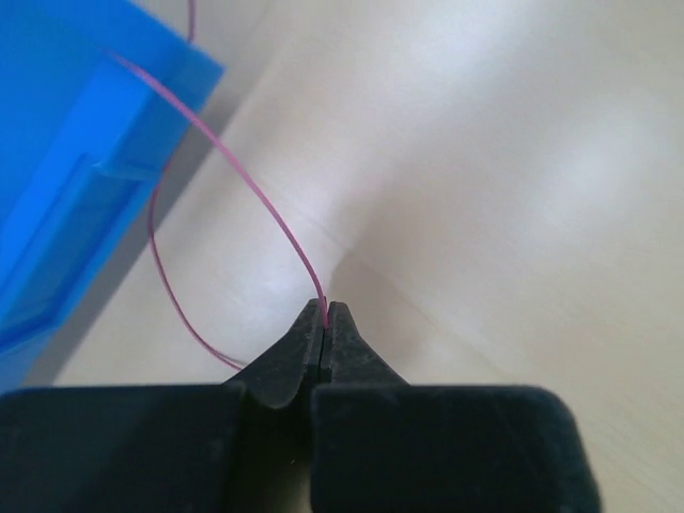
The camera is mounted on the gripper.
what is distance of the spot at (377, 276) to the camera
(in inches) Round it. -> Approx. 6 inches.
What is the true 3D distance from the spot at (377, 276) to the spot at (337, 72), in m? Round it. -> Approx. 0.08 metres.
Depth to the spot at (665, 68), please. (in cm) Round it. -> Approx. 14 centimetres.
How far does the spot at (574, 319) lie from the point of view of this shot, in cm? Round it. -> Approx. 16 centimetres.
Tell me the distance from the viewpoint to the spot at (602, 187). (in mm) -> Approx. 150 millimetres.
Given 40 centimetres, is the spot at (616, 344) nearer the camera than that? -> Yes.
